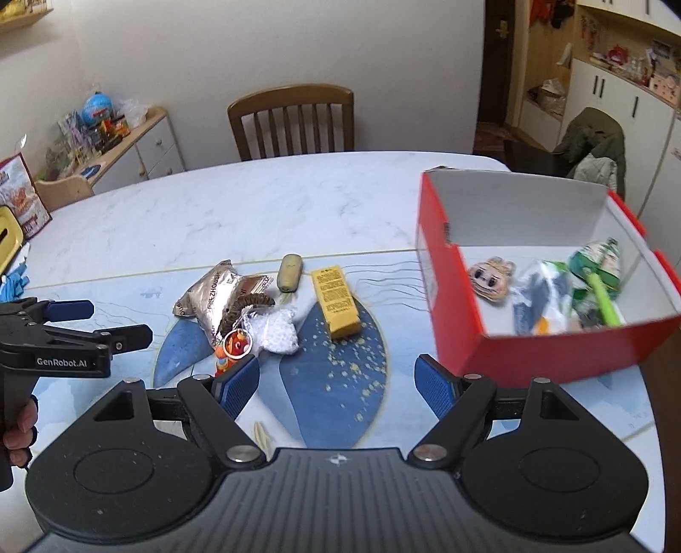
Query: To line the jacket-draped chair at (594, 141) up vertically with the red-orange toy keychain in the picture, must the jacket-draped chair at (594, 141) slide to the right?
Result: No.
Query: Suppose the red-orange toy keychain gets bumped leftward in the photo. Does that move it toward the centre?
Result: No.
Query: Applying a synthetic depth-of-field filter focused right near the lens, which would lose more detail, the white crumpled wad or the jacket-draped chair at (594, 141)?
Result: The jacket-draped chair.
Query: If a gripper meant to grasp the leftmost of the cartoon-face charm or the wooden chair at (292, 98) in the image slipped onto the other one, which did it end up grasping?
Result: The cartoon-face charm.
Query: If an outpainting tool extended the scene outward past the wooden chair at (292, 98), away from the cartoon-face charm, which border would grow, right or left?
Result: Left.
